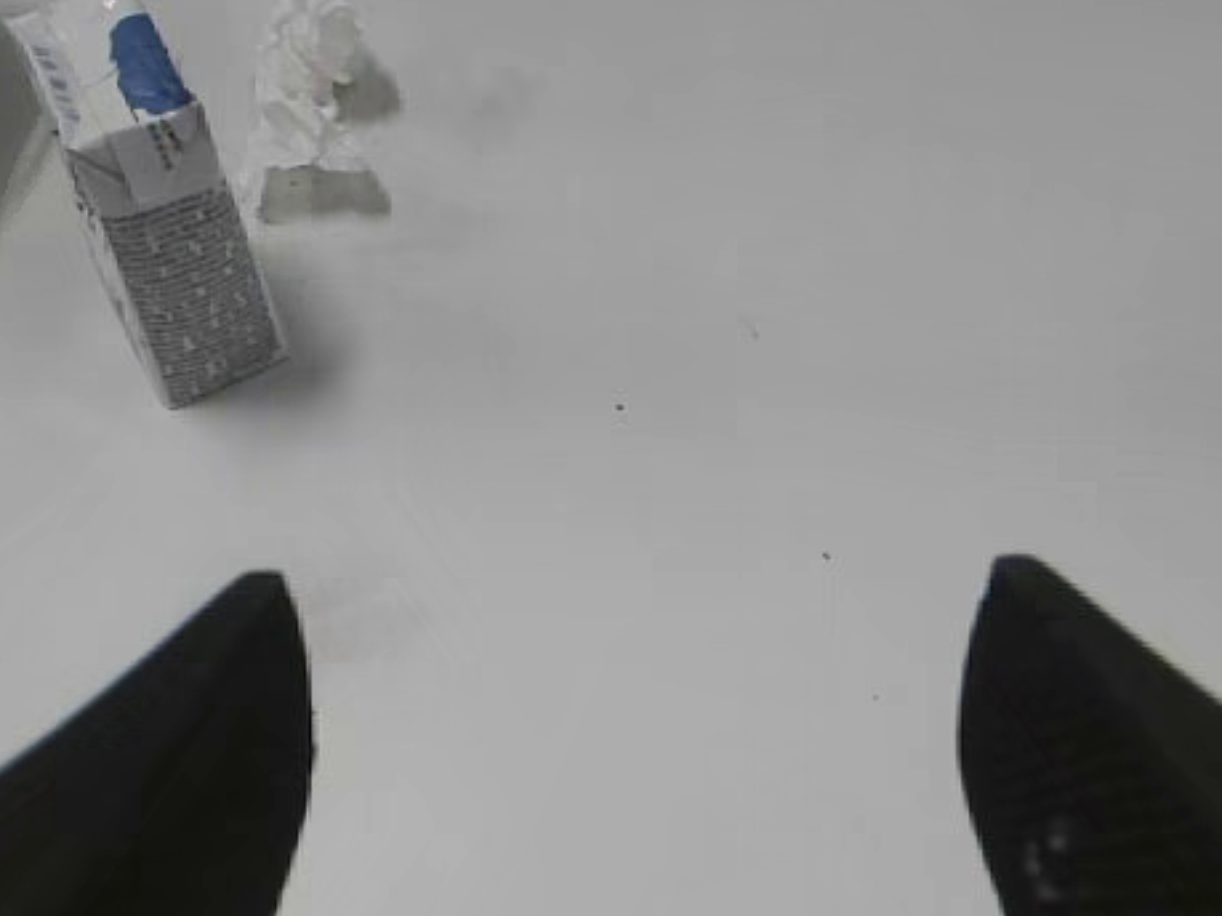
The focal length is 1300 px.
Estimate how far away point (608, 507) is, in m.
0.383
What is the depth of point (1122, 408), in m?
0.411
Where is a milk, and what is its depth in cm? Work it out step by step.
Location: (155, 203)
Opposite edges: (83, 217), (218, 168)
Apparent span = √((218 - 83)² + (217 - 168)²) = 144 px
Actual span ≈ 3.6 cm
Depth = focal length · actual span / apparent span = 1300 · 3.6 / 144 = 32.5 cm
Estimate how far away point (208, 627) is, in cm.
10.5
